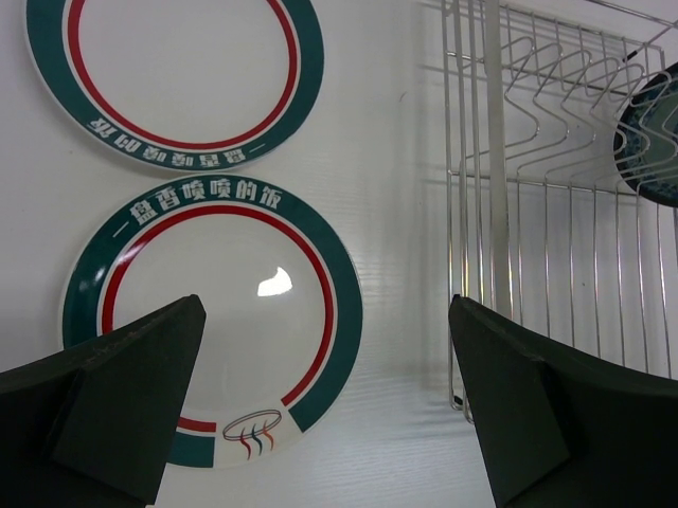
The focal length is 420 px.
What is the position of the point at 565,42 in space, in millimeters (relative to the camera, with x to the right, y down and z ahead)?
(234, -222, 432)

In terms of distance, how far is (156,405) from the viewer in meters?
0.110

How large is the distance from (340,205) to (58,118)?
20.4 cm

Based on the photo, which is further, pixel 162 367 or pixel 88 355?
pixel 162 367

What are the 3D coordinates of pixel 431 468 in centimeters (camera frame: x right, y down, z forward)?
(7.2, 17.4, 33.6)

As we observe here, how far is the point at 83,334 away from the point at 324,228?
0.574 feet

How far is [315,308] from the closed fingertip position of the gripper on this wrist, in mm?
169

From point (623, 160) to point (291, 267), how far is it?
1.154ft

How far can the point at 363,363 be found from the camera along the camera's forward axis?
0.326m

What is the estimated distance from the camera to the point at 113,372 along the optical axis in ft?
0.298

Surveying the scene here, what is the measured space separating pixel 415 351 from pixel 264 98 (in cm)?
23.5

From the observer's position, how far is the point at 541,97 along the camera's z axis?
1.357ft

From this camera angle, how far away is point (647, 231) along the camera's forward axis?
44.4 cm

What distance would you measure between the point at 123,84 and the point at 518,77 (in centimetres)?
35.2

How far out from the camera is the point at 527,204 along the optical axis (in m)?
0.394

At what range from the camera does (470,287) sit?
1.199 ft

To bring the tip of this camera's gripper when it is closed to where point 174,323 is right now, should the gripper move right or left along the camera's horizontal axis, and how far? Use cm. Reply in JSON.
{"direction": "left", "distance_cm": 4.4}

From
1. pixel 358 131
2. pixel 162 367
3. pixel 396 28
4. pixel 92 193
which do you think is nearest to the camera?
pixel 162 367

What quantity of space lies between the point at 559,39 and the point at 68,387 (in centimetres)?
51.5

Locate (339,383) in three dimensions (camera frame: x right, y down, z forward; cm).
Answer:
(-0.3, 9.5, 30.5)

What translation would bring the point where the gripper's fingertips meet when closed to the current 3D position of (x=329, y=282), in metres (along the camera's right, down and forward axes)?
(-0.003, 0.003, 0.166)

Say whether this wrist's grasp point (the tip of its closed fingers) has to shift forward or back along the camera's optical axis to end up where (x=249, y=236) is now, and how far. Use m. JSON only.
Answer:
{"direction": "forward", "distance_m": 0.157}

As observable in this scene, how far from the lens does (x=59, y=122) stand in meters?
0.275

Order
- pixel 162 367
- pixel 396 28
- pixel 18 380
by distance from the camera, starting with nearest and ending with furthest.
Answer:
pixel 18 380
pixel 162 367
pixel 396 28

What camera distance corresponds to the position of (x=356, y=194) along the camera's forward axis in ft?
1.112

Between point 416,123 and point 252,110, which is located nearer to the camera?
point 252,110

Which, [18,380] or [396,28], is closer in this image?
[18,380]
